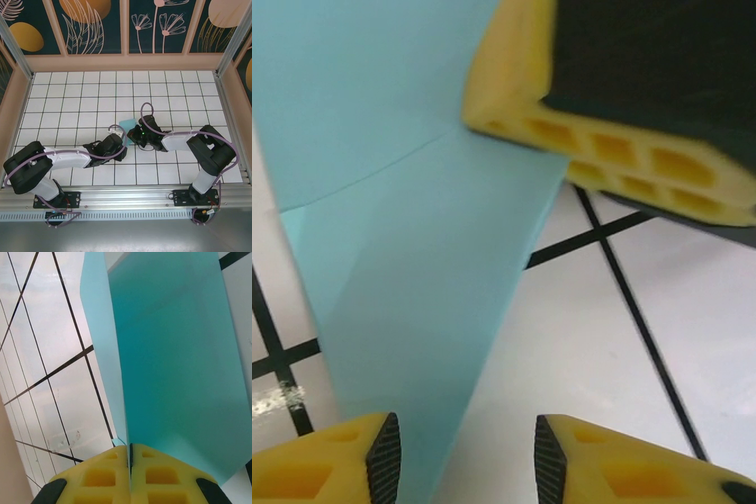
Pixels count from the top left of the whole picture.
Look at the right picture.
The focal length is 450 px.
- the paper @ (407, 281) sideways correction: left: 1.6 centimeters
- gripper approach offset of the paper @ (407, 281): 4.0 centimeters
